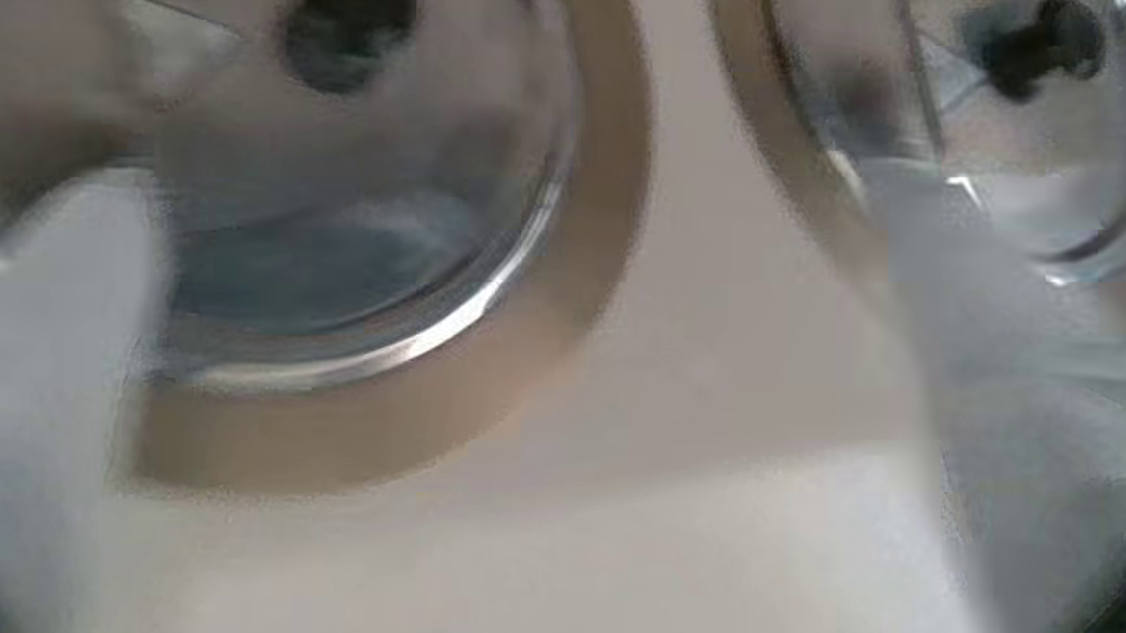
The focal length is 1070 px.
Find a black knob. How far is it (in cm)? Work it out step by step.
Location: (1061, 43)
Edges: (983, 68), (1098, 26)
Size in pixels = sqrt((1098 - 983)**2 + (68 - 26)**2) = 122 px
Actual size ~ 5.9 cm
Depth = focal length * actual size / size in pixels = 1070 * 5.9 / 122 = 51.7 cm
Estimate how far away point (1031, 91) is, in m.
0.50
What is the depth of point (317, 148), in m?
0.38
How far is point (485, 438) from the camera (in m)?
0.37
